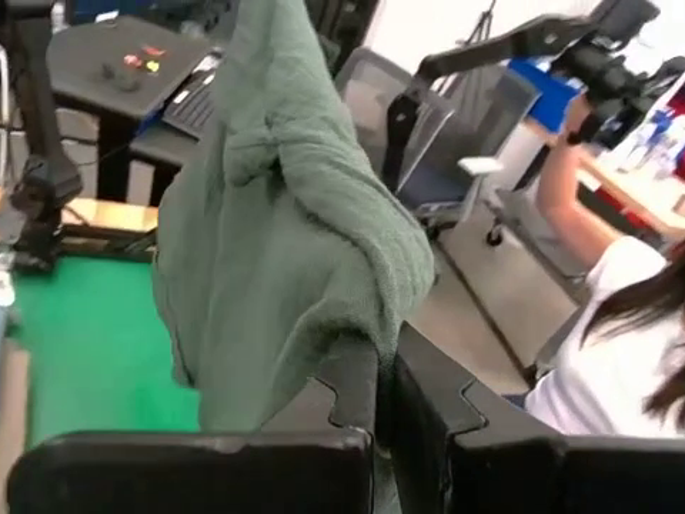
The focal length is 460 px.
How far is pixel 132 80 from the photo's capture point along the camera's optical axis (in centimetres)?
108.6

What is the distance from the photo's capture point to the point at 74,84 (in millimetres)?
976

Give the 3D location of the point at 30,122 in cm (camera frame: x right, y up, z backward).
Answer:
(-45.3, 19.6, -64.8)

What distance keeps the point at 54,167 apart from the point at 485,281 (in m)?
2.84

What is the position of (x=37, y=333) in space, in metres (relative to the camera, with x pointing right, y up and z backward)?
(-0.450, -0.113, -0.657)

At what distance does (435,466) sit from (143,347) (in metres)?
0.74

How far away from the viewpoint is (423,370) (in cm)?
7.7

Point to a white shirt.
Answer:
[632, 350]

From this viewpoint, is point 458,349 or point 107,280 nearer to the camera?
point 107,280

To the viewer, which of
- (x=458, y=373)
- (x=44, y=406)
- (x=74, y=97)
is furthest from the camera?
(x=74, y=97)

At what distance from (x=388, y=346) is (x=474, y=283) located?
3.12 meters

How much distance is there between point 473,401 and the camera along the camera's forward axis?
0.07 meters

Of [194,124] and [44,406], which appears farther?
[194,124]

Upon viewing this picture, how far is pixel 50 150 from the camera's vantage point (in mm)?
673

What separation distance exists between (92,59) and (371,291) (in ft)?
4.17

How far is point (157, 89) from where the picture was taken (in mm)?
1108

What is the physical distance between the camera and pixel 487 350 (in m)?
2.63

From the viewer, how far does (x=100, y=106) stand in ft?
3.19
